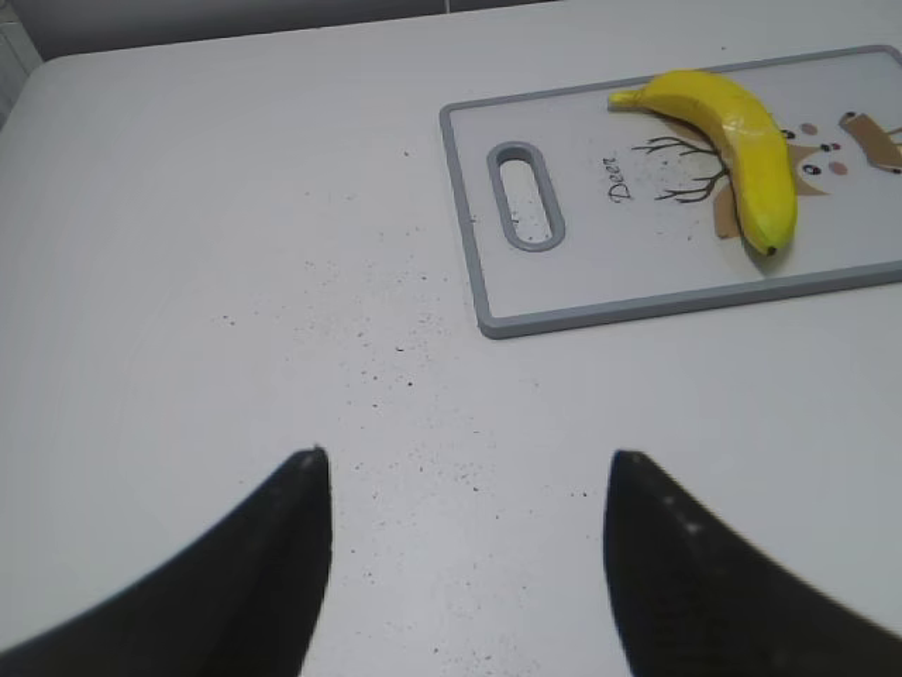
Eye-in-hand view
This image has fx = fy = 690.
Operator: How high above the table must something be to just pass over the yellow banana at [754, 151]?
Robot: 0.040 metres
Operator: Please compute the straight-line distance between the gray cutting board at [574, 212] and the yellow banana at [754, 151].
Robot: 0.116 metres
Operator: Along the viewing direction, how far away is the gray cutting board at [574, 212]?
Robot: 0.459 metres
